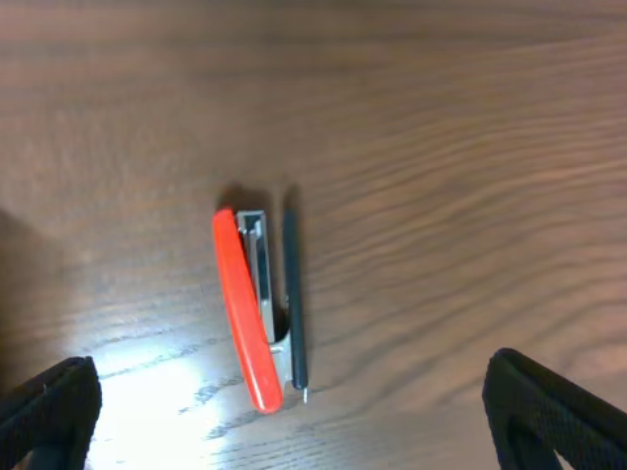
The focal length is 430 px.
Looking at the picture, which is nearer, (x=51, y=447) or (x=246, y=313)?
(x=51, y=447)

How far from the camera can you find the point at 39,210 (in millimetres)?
203

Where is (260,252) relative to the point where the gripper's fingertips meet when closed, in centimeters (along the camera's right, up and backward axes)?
(-1.8, 2.6, -11.1)

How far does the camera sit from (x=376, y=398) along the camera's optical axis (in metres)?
0.24

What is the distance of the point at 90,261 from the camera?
21.0 centimetres

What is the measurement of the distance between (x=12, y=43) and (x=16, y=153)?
0.173ft

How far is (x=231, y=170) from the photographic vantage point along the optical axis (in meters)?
0.21

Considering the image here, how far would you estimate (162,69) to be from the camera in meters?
0.20

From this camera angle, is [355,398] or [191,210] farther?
[355,398]

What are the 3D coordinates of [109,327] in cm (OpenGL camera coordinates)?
(-10.8, -4.9, -21.5)

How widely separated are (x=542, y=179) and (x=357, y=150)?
0.344 feet

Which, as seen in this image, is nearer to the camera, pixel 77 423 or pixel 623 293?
pixel 77 423

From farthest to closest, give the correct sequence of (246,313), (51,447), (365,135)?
(365,135), (246,313), (51,447)

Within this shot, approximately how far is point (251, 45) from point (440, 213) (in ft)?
0.43

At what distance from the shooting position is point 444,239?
0.24 m

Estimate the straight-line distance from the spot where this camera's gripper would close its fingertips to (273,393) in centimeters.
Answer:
12.5

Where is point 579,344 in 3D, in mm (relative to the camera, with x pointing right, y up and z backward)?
(153, -63, -257)

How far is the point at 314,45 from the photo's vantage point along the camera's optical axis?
0.704ft

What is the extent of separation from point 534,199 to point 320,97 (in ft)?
0.43

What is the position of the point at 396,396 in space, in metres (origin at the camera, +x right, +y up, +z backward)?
(0.046, -0.091, -0.244)

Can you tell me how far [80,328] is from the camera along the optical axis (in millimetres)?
213

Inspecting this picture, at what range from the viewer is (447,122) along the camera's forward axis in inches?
9.04

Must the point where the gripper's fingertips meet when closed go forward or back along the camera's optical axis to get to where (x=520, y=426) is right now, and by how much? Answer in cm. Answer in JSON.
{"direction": "back", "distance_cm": 2.1}

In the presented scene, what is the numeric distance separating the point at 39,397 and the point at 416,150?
0.20m

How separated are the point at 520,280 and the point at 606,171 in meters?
0.08

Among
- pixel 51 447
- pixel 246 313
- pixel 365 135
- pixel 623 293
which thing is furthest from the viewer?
pixel 623 293

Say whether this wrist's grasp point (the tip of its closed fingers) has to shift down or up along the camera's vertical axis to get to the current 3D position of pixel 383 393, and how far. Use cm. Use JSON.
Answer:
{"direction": "down", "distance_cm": 5.5}
